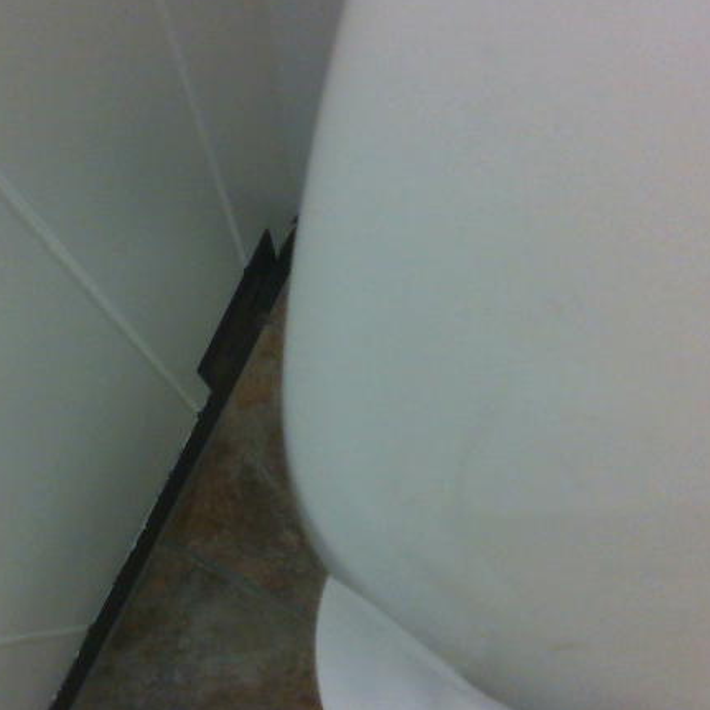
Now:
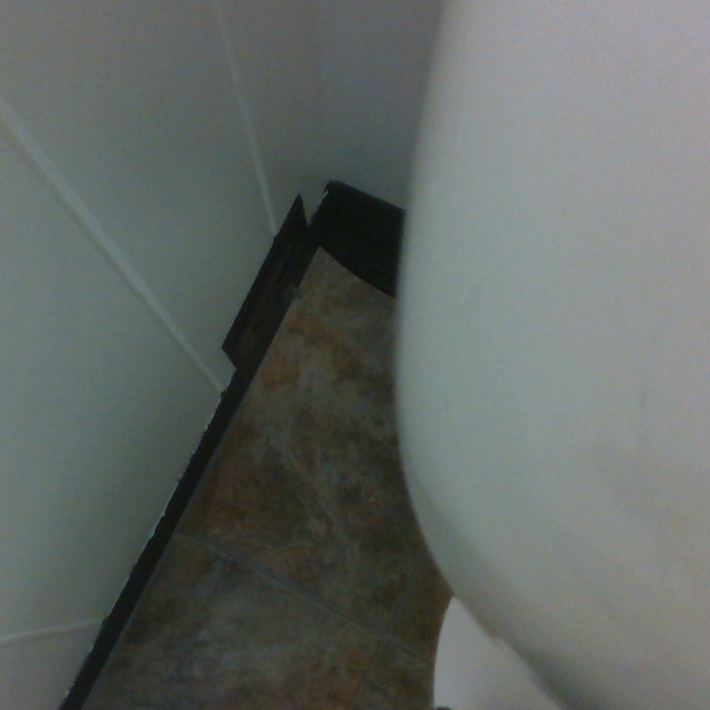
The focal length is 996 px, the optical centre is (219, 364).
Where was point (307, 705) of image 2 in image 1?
[281, 708]
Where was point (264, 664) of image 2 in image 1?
[241, 669]
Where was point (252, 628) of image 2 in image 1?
[230, 635]
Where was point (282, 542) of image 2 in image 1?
[257, 553]
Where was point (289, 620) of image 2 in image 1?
[264, 627]
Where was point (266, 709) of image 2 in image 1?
out of view
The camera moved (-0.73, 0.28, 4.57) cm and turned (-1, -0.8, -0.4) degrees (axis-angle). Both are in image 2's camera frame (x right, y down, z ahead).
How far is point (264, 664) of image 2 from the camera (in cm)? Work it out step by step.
Match in image 1: (241, 669)
Lens distortion: small
With the camera's turn undone = (241, 669) rotated by (1, 0.8, 0.4) degrees = (253, 650)
Disparity in y = 650 - 664 = -14 px
Pixels from centre = 650 - 364 = 286 px
Depth = (focal length × move down - pixels from centre × move ahead) / disparity = (996 × 0.28 - 286 × 4.57) / (-14) = (278.88 - 1307.02) / (-14) = -1028.14 / (-14) = 73.4 cm
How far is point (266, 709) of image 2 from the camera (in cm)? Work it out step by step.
Match in image 1: out of view, so can't triangulate
Estimated depth ≈ 72.9 cm
